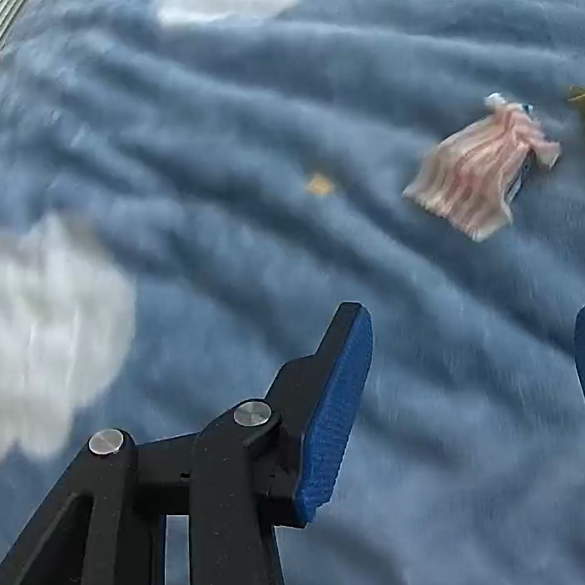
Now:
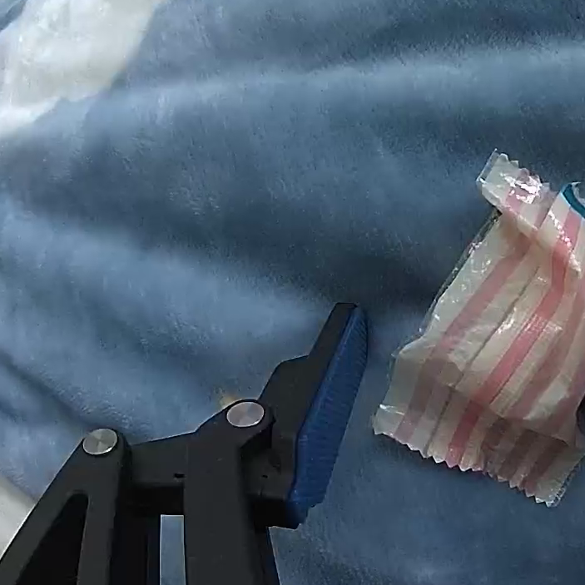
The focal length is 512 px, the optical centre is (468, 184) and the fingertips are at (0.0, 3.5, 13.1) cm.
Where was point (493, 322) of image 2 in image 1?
[475, 147]
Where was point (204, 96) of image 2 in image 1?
[347, 32]
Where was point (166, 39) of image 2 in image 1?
[321, 0]
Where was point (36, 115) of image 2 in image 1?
[210, 18]
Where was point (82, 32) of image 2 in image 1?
out of view
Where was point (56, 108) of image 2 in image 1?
[229, 18]
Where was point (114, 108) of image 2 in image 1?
[280, 26]
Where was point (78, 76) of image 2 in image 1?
[249, 5]
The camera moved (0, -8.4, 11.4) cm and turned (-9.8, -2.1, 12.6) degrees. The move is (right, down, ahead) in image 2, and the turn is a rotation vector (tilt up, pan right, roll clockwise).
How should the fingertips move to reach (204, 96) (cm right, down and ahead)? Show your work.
Same point in image 1: (347, 32)
Lens distortion: significant, but it mostly cancels in the depth
With the camera's turn undone = (347, 32) rotated by (9.8, 2.1, -12.6) degrees = (318, -36)
Disparity in y = -36 − 96 = -132 px
Pixels from centre = -36 − 184 = -220 px
Depth = (focal length × move down − pixels from centre × move ahead) ÷ disparity = (512 × (-8.4) − (-220) × 11.4) ÷ (-132) = (-4300.8 − (-2508)) ÷ (-132) = -1792.8 ÷ (-132) = 13.6 cm
Right of the camera ≈ -7.8 cm
Down from the camera ≈ -2.6 cm
Offset = (right, down, depth) − fingertips = (-7.8, -2.6, 13.6) − (0.0, 3.5, 13.1) = (-7.8, -6.1, 0.5) cm
Would closing now pinch that exact spot? no
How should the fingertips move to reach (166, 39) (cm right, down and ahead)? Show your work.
Same point in image 1: (321, 0)
Lens distortion: too large to triangulate
Depth by eye ≈ 15.0 cm
Right of the camera ≈ -10.5 cm
Down from the camera ≈ -5.0 cm
Offset = (right, down, depth) − fingertips = (-10.5, -5.0, 15.0) − (0.0, 3.5, 13.1) = (-10.5, -8.5, 1.9) cm
Would closing now pinch that exact spot? no
